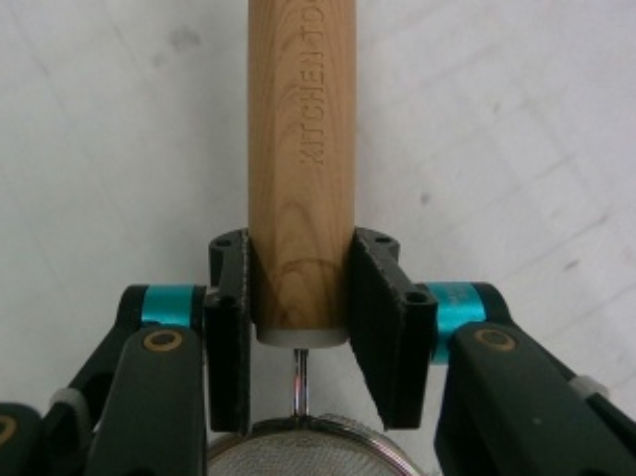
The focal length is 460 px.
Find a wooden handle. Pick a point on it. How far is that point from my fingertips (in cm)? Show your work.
Where the fingertips would meet: at (287, 276), depth ≈ 11.2 cm
Wooden handle: at (303, 30), depth ≈ 9.2 cm
Ahead = object depth - fingertip depth = 9.2 - 11.2 = -2.0 cm
Right of the fingertips ≈ 0.2 cm
Down from the fingertips ≈ -5.1 cm
Total distance = √(ahead² + right² + down²) = √((-2.0)² + 0.2² + (-5.1)²) = 5.5 cm
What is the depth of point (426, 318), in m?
0.07
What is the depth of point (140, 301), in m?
0.08
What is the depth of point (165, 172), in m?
0.13
